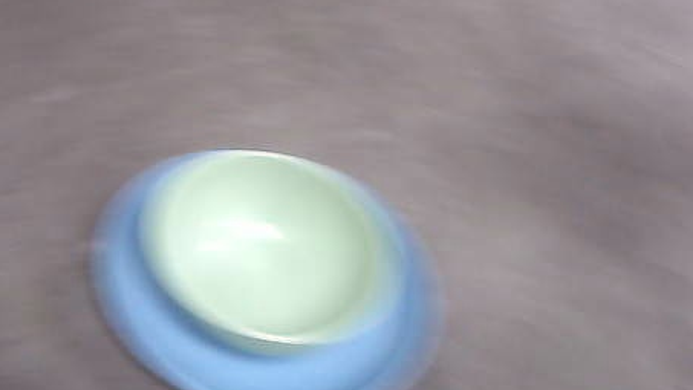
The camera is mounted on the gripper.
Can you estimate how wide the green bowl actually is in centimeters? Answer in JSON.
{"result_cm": 14.5}
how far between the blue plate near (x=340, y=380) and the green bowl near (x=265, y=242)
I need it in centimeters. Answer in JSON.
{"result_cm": 10.9}
